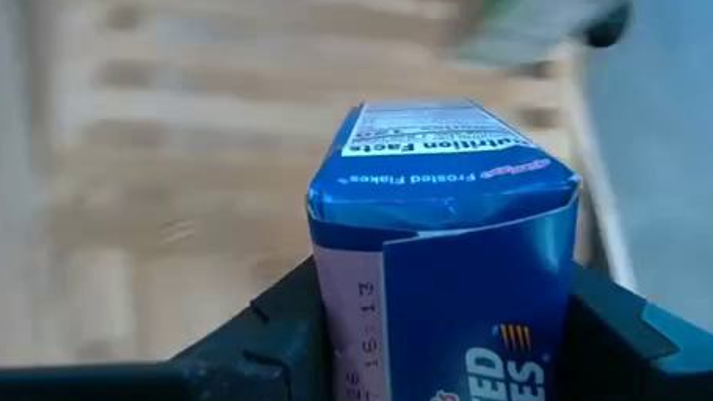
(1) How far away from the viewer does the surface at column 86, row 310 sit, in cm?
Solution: about 37.6 centimetres
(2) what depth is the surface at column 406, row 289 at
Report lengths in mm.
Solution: about 69 millimetres
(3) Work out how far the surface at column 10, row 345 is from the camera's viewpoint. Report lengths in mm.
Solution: about 366 millimetres
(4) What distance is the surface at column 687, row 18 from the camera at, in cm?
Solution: about 146.1 centimetres
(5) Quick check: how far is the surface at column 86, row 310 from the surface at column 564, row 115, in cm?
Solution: about 42.1 centimetres
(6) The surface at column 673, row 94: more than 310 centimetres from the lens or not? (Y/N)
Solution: N
